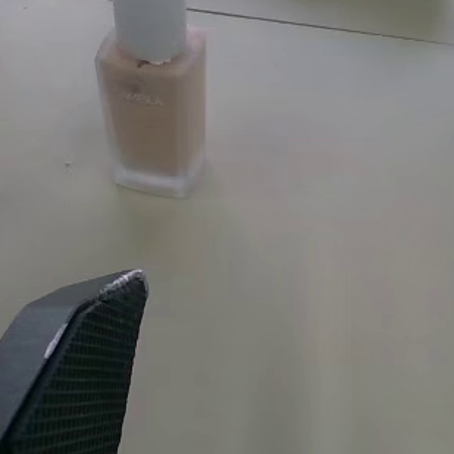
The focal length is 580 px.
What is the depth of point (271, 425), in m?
0.179
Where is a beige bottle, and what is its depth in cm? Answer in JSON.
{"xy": [152, 59], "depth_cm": 19.9}
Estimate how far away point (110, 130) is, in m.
0.220
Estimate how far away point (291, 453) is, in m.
0.174
